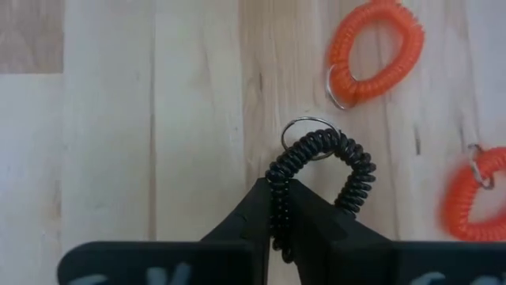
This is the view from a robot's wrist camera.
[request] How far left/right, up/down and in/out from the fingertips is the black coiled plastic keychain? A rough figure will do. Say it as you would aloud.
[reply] Two centimetres to the right, then two centimetres up, then one centimetre forward
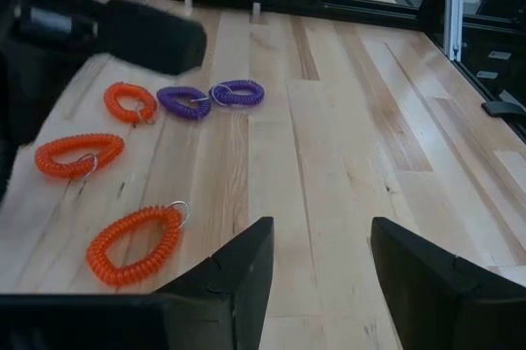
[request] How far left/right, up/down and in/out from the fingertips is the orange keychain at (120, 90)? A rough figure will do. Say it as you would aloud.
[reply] Nineteen centimetres to the left, then three centimetres up, then twenty-two centimetres forward
